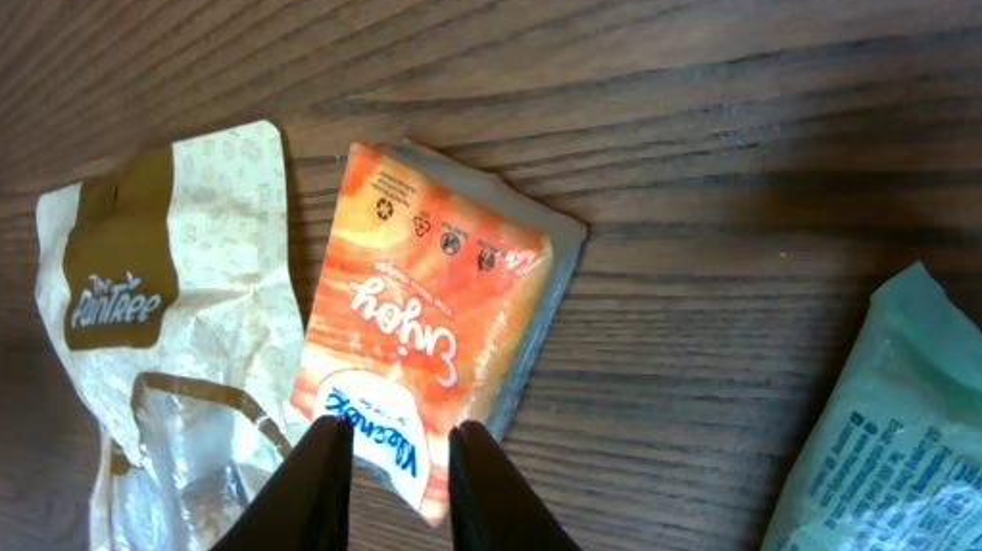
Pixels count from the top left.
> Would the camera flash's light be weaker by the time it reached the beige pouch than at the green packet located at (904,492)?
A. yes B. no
A. yes
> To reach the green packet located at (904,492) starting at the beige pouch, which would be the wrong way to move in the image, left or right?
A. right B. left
B. left
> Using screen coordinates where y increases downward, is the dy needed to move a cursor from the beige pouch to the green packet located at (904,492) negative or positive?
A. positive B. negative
A. positive
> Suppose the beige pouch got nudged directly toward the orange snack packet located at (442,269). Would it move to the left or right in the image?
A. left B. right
B. right
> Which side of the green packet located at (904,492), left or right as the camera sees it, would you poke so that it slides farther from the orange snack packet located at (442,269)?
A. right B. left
B. left
